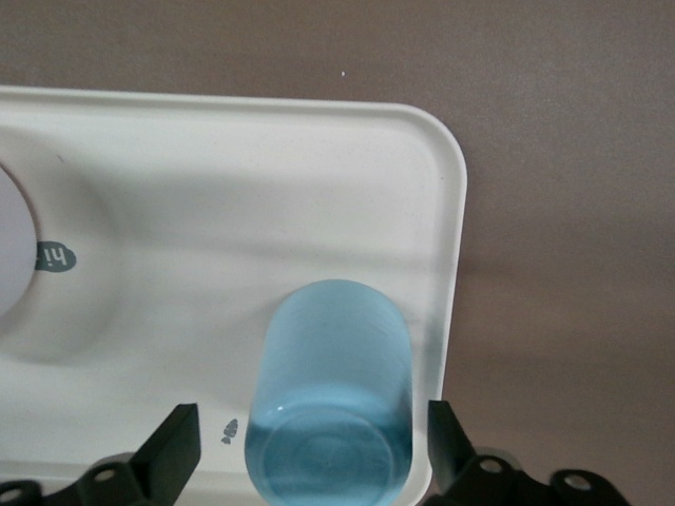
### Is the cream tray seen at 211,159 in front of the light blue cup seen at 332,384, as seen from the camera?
no

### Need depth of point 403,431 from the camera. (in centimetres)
13.0 centimetres

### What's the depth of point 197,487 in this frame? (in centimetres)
23.2 centimetres

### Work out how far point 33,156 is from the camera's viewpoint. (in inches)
7.4 inches

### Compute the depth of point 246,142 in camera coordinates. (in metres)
0.187 metres

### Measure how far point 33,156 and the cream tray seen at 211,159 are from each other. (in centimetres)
8.3 centimetres

